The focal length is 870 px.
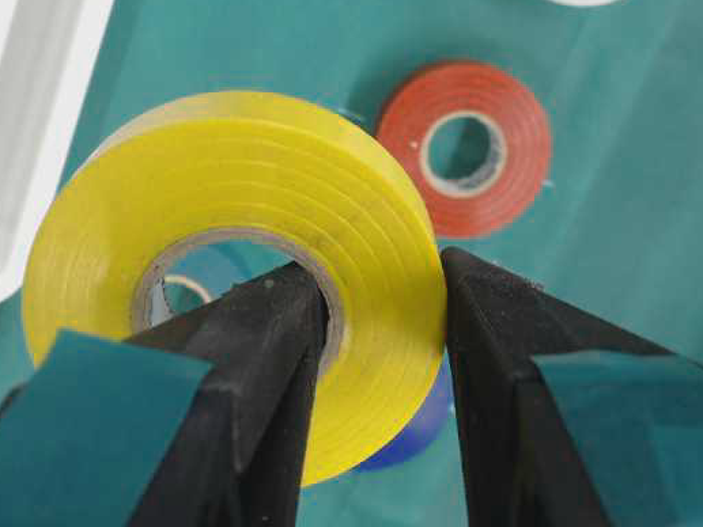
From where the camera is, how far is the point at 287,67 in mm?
362

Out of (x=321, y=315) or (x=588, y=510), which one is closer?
(x=588, y=510)

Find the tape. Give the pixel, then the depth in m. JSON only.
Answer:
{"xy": [239, 260], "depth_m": 0.382}

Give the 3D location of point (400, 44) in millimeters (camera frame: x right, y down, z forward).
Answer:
(21, -93, 362)

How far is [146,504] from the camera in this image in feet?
0.237

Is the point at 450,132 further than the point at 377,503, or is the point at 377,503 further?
the point at 377,503

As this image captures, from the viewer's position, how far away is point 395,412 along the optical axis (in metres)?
0.157

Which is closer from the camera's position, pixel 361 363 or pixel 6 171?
pixel 361 363

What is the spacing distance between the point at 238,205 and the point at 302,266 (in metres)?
0.019

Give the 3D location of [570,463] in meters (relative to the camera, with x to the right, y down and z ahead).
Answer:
(0.020, 0.019, 0.081)

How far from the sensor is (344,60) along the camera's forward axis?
363 mm

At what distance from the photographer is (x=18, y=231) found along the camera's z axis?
13.54 inches

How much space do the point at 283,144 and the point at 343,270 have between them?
0.024 m

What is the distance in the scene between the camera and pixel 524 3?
1.182 ft

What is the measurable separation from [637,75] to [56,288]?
0.302 metres

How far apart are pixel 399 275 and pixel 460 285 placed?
1.1 centimetres

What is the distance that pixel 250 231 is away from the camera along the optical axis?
0.460 feet

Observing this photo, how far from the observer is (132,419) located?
0.081 m
